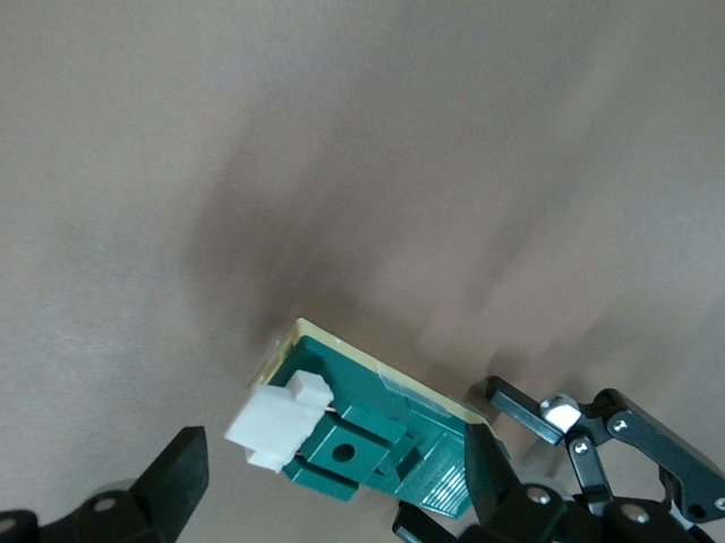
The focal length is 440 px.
Measured from the camera, the switch @ (380, 447) sits behind the point at (471, 490) by 2.8 cm.
The point at (674, 122) lies at roughly 20.1 cm from the camera.
The image puts the point at (701, 385) at a depth of 26.8 cm.
Looking at the point at (65, 74) and the point at (450, 48), the one further back is the point at (450, 48).
Measured point to point, the switch @ (380, 447) and the point at (450, 48) are 15.7 cm apart.
The point at (126, 355) sits 18.3 cm from the camera.
The z-distance from the camera to the point at (478, 470) is 13.0 cm.
